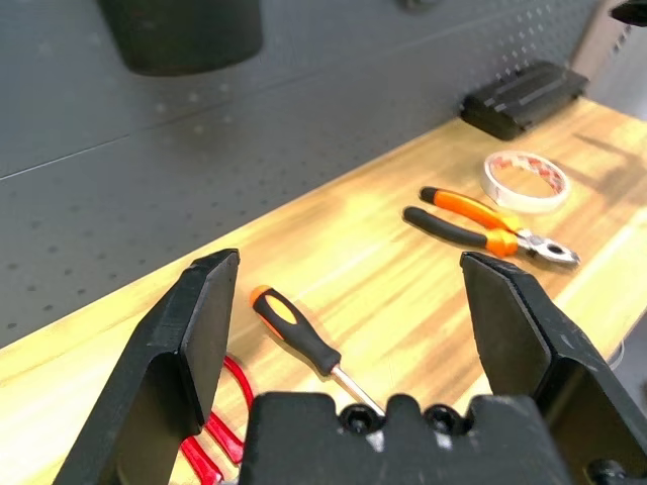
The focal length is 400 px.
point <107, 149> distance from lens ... 255 millimetres
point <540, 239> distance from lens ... 359 millimetres
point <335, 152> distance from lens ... 402 millimetres
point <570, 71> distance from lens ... 569 millimetres
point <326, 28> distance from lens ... 313 millimetres
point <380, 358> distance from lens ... 292 millimetres
